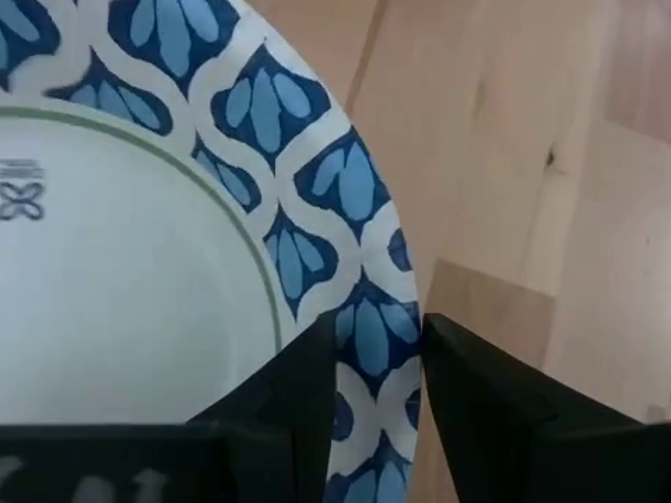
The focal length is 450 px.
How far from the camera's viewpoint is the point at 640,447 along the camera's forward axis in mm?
39

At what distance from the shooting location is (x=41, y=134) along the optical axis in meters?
0.119

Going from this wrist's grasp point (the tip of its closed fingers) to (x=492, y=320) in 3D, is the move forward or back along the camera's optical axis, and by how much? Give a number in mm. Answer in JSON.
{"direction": "forward", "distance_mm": 42}

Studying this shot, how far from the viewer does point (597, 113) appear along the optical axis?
175 millimetres

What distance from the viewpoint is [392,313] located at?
0.345 ft

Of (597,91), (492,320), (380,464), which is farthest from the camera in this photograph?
(597,91)

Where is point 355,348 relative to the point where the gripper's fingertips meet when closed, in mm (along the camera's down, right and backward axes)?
(3, -5, -1)

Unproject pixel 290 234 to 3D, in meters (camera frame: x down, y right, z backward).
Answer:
(-0.005, -0.012, -0.122)

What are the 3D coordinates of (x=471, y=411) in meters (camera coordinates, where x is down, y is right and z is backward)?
(0.027, 0.023, -0.075)

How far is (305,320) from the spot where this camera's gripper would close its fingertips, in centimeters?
2.2

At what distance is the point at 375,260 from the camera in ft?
0.352

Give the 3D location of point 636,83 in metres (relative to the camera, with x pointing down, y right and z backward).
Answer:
(-0.068, 0.121, -0.182)

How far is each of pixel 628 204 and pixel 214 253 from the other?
0.153m

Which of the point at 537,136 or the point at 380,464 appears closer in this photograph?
the point at 380,464

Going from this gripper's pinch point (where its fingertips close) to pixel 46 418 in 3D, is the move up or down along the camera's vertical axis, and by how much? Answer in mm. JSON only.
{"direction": "down", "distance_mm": 22}

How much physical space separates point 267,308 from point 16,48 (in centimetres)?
9.1

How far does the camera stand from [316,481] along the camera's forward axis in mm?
75

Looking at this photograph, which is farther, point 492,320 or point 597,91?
point 597,91

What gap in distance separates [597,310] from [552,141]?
0.064 meters

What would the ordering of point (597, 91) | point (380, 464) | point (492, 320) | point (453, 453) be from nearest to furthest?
1. point (453, 453)
2. point (380, 464)
3. point (492, 320)
4. point (597, 91)

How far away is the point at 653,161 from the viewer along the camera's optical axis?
6.98 inches

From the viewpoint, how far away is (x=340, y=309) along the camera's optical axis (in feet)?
0.374

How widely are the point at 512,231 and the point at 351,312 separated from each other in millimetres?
78

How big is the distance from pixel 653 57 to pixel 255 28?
0.174 metres

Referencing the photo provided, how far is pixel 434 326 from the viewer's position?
97 millimetres

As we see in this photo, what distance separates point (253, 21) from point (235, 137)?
0.094 feet

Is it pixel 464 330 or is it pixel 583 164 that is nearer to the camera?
pixel 464 330
